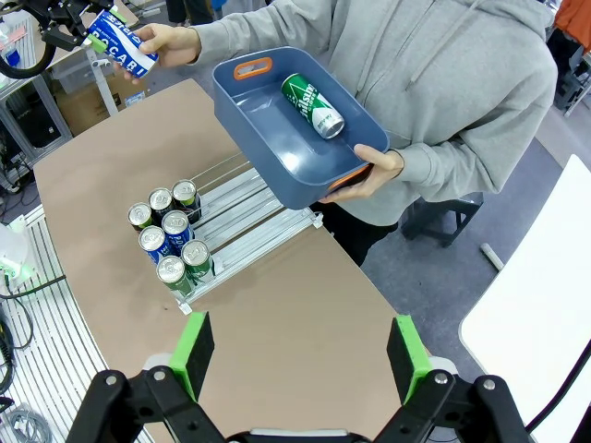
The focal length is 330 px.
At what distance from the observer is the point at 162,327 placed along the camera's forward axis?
650mm

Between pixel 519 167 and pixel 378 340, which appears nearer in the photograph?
pixel 378 340

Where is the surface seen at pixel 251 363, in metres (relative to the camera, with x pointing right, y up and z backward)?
(-0.087, -0.274, -0.639)

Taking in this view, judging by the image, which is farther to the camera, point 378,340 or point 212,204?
point 212,204

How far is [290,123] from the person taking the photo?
59.5 cm

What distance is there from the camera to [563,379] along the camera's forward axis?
66.7cm

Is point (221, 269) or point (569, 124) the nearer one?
point (221, 269)

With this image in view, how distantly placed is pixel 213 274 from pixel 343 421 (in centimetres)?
41.3

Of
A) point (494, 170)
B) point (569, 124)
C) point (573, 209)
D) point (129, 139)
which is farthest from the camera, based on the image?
point (569, 124)

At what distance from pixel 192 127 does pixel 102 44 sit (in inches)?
20.00

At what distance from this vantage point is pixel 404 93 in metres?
0.54

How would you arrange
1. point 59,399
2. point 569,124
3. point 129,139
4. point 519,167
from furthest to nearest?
point 569,124
point 519,167
point 129,139
point 59,399

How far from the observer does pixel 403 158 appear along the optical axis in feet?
1.68

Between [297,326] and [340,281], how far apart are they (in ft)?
0.46

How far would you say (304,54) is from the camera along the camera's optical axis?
22.25 inches

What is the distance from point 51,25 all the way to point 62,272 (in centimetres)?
70.8

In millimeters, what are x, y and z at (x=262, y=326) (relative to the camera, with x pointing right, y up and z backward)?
(-66, -203, -675)

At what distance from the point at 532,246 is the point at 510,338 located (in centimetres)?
31.8

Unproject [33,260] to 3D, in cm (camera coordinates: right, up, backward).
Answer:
(-79.2, -9.6, -78.6)

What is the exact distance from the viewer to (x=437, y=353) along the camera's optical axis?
157.8cm

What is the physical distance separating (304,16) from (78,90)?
1724 millimetres

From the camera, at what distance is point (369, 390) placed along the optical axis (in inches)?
24.96

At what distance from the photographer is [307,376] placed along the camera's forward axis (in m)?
0.64
